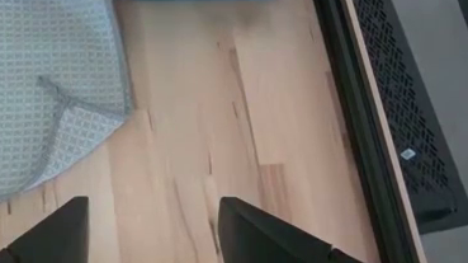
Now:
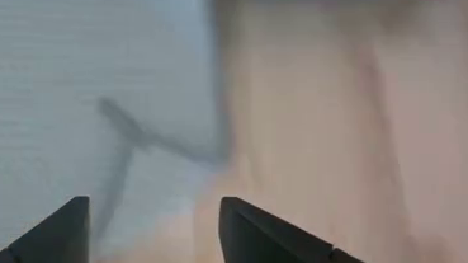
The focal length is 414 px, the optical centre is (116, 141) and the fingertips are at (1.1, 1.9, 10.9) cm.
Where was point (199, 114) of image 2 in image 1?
[109, 83]
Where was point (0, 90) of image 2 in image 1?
out of view
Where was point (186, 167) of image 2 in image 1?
[101, 120]
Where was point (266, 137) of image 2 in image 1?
[158, 98]
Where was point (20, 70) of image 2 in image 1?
out of view
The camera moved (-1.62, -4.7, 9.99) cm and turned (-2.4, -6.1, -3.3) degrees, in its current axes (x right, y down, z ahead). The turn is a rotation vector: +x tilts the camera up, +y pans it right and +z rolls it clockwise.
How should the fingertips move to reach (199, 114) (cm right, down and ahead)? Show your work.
Match in image 1: (109, 83)
Lens distortion: small
Corrected for the turn = (109, 83) rotated by (2.4, 6.1, 3.3) degrees = (157, 66)
Parallax in y = 66 - 114 = -48 px
Pixels from centre = 66 - 141 = -75 px
Depth = (focal length * move down - pixels from centre * move ahead) / parallax = (414 * (-4.7) - (-75) * 9.99) / (-48) = (-1945.8 - (-749.25)) / (-48) = -1196.55 / (-48) = 24.9 cm
Right of the camera = (x - centre x) * depth / focal length = (199 - 116) * 24.9 / 414 = 5.0 cm
Down from the camera = (y - centre y) * depth / focal length = (114 - 141) * 24.9 / 414 = -1.6 cm
From the fingertips = (right, down, depth) - fingertips = (5.0, -1.6, 24.9) - (1.1, 1.9, 10.9) = (3.9, -3.5, 14.0) cm
Would the fingertips close on that exact spot? no
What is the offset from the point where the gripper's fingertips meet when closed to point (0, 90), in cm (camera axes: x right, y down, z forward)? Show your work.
Match in image 1: out of view, so can't triangulate
Depth ~ 24.8 cm
Right of the camera = (x - centre x) * depth / focal length = (0 - 116) * 24.8 / 414 = -6.9 cm
Down from the camera = (y - centre y) * depth / focal length = (90 - 141) * 24.8 / 414 = -3.1 cm
From the fingertips = (right, down, depth) - fingertips = (-6.9, -3.1, 24.8) - (1.1, 1.9, 10.9) = (-8.0, -5.0, 13.9) cm
Would the fingertips close on that exact spot? no
